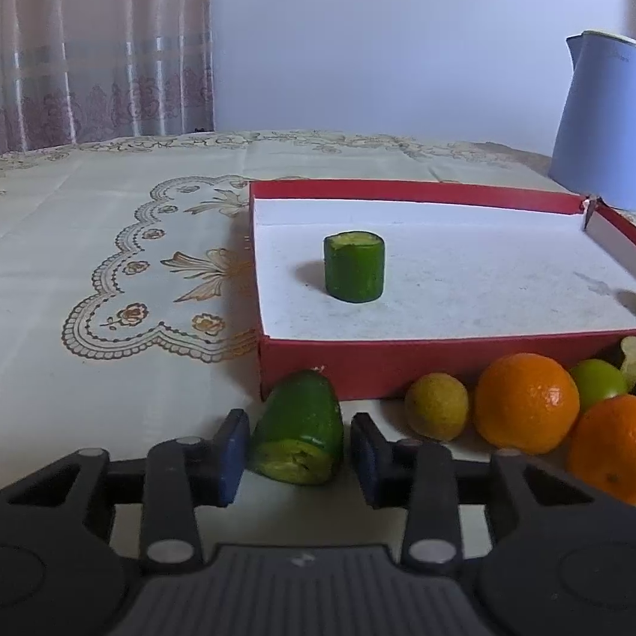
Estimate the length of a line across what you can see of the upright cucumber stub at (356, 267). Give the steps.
Real size ~ 3.2 cm
Edges: (324, 267), (384, 267)
Apparent size = 384 - 324 = 60 px
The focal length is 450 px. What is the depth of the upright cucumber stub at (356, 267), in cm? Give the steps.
Depth = focal length * real size / apparent size = 450 * 3.2 / 60 = 24.0 cm
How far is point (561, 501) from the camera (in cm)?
7.3
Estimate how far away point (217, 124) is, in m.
1.251
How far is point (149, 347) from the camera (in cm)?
20.7
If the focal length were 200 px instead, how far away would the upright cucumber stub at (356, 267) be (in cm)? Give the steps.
Depth = focal length * real size / apparent size = 200 * 3.2 / 60 = 10.7 cm
